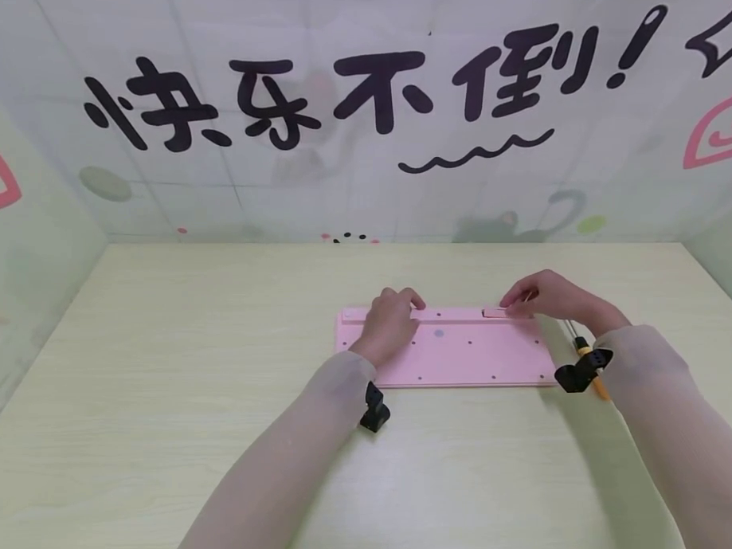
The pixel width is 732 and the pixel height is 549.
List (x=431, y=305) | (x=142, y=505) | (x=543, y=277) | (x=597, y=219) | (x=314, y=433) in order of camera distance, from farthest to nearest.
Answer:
(x=597, y=219) → (x=431, y=305) → (x=543, y=277) → (x=142, y=505) → (x=314, y=433)

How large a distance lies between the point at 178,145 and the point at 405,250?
1.152 feet

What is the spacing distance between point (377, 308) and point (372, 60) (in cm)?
29.9

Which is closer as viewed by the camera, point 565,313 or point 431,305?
point 565,313

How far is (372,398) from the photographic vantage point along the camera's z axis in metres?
0.365

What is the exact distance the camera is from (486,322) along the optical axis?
0.500 metres

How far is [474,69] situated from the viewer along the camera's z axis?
383 millimetres

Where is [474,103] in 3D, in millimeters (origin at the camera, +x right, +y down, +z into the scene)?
(122, -213, 416)

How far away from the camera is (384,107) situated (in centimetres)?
42.0

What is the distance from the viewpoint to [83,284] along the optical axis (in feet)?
1.848

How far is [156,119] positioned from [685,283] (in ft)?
2.537

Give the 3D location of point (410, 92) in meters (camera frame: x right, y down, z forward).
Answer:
(0.049, -0.220, 0.406)

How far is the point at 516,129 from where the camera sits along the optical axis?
0.460 metres

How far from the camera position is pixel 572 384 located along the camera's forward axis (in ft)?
1.287

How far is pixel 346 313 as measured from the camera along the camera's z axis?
0.505m

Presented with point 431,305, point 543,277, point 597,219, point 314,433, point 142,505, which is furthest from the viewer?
point 597,219

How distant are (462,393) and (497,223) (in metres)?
0.309

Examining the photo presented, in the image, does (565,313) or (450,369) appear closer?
(565,313)

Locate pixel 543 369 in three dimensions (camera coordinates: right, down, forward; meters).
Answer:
(0.223, 0.133, 0.459)

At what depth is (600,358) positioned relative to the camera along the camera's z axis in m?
0.363

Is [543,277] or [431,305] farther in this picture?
[431,305]

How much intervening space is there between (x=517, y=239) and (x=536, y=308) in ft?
0.697

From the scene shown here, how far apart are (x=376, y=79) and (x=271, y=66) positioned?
108mm
